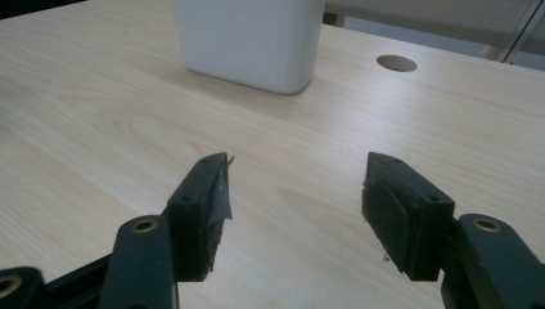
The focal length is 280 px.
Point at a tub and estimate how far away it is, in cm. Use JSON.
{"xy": [248, 39], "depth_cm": 25.5}
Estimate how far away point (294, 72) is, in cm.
26.5
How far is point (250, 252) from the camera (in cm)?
16.1
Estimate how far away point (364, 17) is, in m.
1.458
